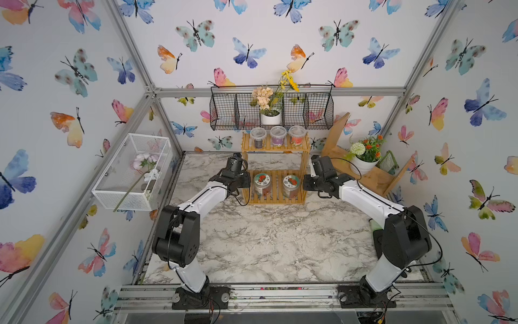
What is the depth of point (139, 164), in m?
0.74
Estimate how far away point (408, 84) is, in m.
0.92
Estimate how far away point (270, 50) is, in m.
0.85
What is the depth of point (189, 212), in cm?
49.2
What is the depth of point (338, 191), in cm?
64.0
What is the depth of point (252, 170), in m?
1.14
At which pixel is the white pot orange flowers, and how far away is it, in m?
(364, 157), 0.973 m
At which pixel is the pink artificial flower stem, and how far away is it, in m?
(144, 162), 0.758 m
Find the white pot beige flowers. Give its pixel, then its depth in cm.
(270, 102), 88.3 cm
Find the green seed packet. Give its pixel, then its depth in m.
(389, 164), 1.119 m
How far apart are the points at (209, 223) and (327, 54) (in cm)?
90.4
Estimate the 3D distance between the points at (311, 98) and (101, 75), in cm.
81.9
